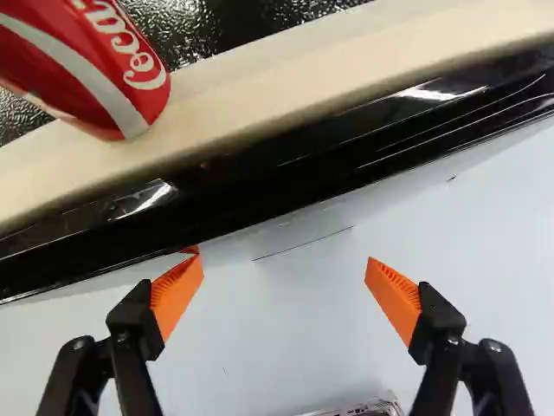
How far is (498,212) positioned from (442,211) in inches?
8.77

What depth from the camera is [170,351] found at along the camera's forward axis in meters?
0.821

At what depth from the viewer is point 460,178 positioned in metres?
0.890

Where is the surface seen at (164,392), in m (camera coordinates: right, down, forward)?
(-0.476, 0.683, 0.796)

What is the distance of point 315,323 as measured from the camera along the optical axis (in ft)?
2.626

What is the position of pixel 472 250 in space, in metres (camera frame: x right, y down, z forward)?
(0.760, 0.131, 0.836)

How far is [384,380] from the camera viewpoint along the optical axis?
789 mm

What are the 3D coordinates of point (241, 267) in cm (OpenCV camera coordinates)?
(-18.8, 20.7, 86.4)

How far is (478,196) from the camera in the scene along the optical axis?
0.863 m

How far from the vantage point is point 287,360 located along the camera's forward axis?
81.2 cm

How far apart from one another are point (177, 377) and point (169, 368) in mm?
46

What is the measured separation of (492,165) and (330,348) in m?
1.041

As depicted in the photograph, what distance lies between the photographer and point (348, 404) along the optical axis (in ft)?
2.519

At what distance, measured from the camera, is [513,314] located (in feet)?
2.564

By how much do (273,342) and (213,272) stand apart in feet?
1.194

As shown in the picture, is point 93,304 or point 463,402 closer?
point 463,402

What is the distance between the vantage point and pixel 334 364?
81.2cm

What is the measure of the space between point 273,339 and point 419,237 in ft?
2.384

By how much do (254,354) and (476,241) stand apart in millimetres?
1005
